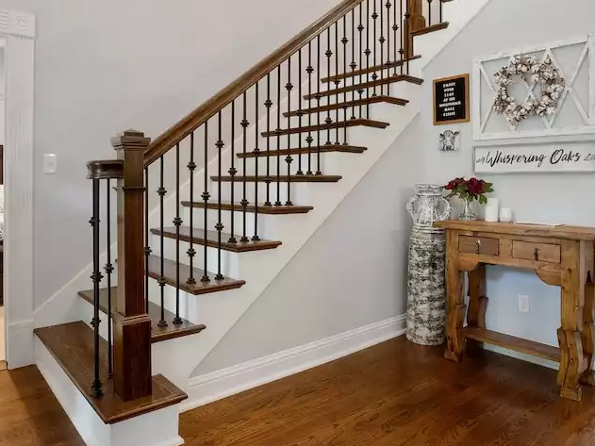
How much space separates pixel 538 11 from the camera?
9.66ft

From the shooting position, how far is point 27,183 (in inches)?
108

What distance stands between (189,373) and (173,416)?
1.05 ft

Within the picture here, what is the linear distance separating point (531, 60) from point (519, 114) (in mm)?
329

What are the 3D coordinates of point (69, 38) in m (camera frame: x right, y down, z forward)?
(-1.50, -1.22, 2.86)

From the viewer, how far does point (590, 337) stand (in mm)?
2805

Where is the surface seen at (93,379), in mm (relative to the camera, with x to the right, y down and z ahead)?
(-952, 725, 2146)

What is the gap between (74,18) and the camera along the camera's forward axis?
113 inches

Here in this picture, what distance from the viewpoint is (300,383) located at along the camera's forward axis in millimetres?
2725

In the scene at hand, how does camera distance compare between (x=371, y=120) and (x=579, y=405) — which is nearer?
(x=579, y=405)

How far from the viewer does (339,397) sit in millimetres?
2575

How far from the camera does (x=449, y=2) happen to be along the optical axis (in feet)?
11.0

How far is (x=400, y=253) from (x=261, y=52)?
6.63 feet

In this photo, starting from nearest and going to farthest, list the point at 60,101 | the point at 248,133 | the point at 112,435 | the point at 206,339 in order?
the point at 112,435 → the point at 206,339 → the point at 60,101 → the point at 248,133

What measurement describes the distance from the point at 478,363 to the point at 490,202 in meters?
1.02

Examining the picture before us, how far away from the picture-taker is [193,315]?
2.37 m

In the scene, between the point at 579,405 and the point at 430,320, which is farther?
the point at 430,320

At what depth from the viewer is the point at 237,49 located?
3733 millimetres

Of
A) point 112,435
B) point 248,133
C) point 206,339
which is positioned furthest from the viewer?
point 248,133

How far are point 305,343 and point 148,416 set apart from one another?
1.16 m

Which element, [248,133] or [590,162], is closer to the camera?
[590,162]

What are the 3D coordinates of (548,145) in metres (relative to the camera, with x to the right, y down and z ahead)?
(1.51, -0.48, 2.96)

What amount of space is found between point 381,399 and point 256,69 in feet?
6.26
